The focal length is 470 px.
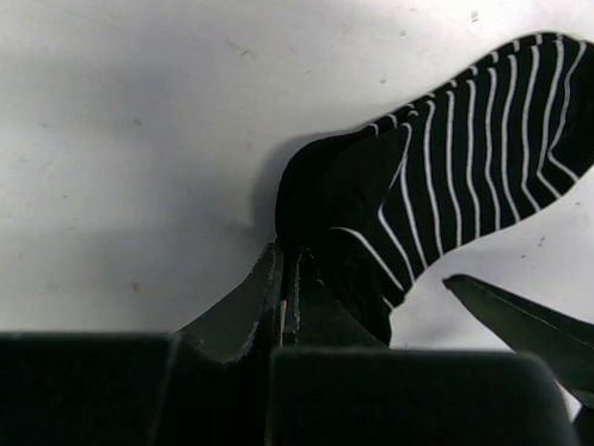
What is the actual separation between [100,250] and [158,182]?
1.01 inches

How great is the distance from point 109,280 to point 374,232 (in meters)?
0.099

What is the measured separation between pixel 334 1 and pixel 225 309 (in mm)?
101

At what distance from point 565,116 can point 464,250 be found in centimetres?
7.9

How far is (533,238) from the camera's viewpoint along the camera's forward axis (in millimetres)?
257

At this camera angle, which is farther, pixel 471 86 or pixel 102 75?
pixel 471 86

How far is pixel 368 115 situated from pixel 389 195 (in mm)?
34

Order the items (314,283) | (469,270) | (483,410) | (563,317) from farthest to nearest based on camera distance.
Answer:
(469,270) → (563,317) → (314,283) → (483,410)

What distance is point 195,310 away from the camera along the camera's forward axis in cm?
16.2

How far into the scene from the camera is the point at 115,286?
144mm

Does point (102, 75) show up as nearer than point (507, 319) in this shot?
Yes

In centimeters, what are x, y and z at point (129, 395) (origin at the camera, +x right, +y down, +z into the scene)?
(-1.1, 1.2, 3.2)

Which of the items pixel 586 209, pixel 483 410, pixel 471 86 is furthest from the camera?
pixel 586 209

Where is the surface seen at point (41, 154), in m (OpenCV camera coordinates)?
(-0.065, -0.017, 0.119)

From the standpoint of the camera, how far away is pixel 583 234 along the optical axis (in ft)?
0.939

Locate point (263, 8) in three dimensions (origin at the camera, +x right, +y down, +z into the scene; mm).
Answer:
(-10, -61, 131)

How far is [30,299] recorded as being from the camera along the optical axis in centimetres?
13.3

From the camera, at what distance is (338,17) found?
14.4 cm

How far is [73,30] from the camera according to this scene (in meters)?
0.111

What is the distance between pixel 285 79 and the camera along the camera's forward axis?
144 millimetres

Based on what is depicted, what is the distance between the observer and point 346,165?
6.49 inches

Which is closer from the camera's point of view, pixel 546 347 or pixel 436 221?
pixel 546 347

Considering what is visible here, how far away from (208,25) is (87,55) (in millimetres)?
32
